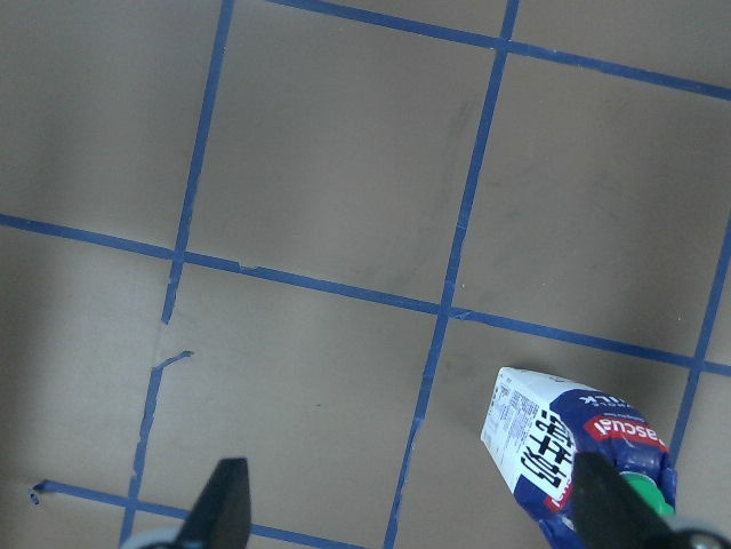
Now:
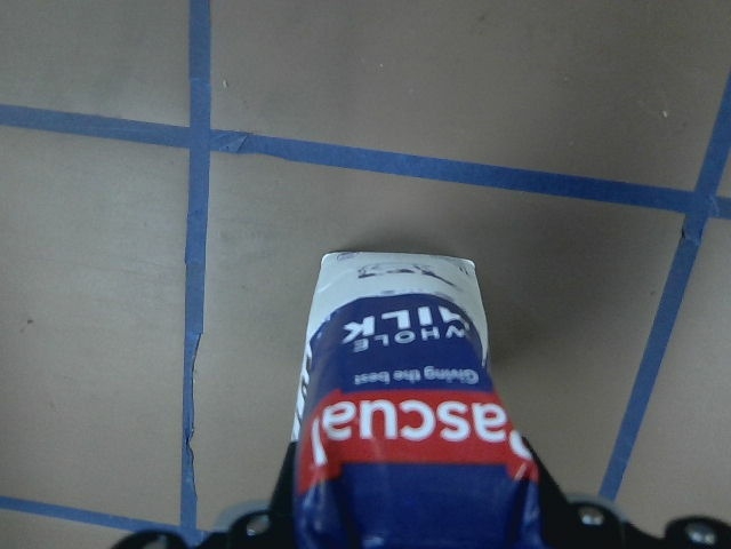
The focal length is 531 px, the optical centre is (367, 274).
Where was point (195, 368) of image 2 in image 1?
[415, 441]
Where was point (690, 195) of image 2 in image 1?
[692, 359]
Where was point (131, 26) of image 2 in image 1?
[419, 253]
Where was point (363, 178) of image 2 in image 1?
[528, 338]
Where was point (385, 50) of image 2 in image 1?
[546, 277]
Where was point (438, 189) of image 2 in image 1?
[566, 346]
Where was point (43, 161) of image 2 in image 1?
[354, 315]
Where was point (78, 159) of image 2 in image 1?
[374, 315]
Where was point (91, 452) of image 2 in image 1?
[334, 494]
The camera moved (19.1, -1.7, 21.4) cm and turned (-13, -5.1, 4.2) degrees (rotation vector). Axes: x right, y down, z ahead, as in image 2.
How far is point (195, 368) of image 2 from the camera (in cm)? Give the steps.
Same point in image 1: (415, 441)
Lens distortion: small
Corrected for the turn = (415, 441) rotated by (13, 5.1, -4.2) degrees = (468, 311)
Disparity in x = 468 - 195 = 273 px
Pixels from centre = 468 - 367 = 101 px
Depth = (focal length · move right - pixels from centre · move ahead) / disparity = (531 · 19.1 - 101 · 21.4) / 273 = (10142.1 - 2161.4) / 273 = 7980.7 / 273 = 29.2 cm
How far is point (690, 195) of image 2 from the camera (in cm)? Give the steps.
Same point in image 1: (692, 359)
Lens distortion: small
Corrected for the turn = (692, 359) rotated by (13, 5.1, -4.2) degrees = (760, 212)
Disparity in x = 760 - 690 = 70 px
Pixels from centre = 760 - 367 = 393 px
Depth = (focal length · move right - pixels from centre · move ahead) / disparity = (531 · 19.1 - 393 · 21.4) / 70 = (10142.1 - 8410.2) / 70 = 1731.9 / 70 = 24.7 cm
